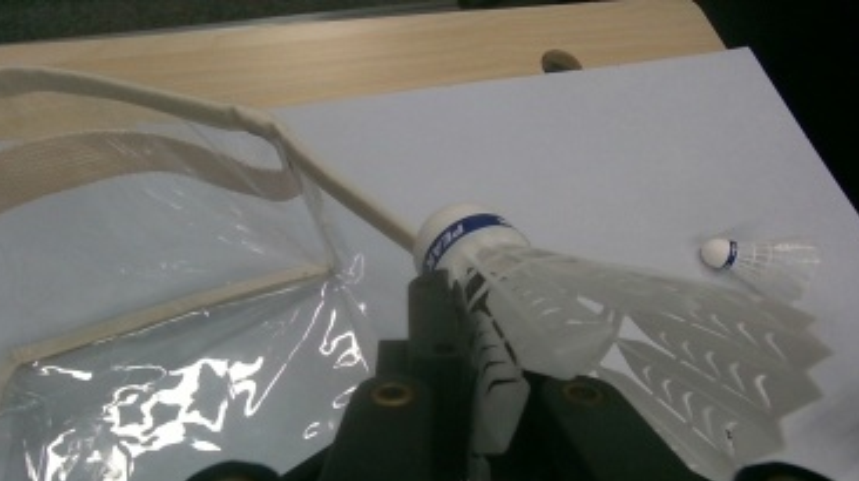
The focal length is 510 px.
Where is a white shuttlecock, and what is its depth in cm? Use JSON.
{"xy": [773, 263], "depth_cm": 43.0}
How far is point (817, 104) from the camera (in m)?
0.668
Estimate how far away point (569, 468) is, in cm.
6.4
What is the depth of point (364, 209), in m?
0.164
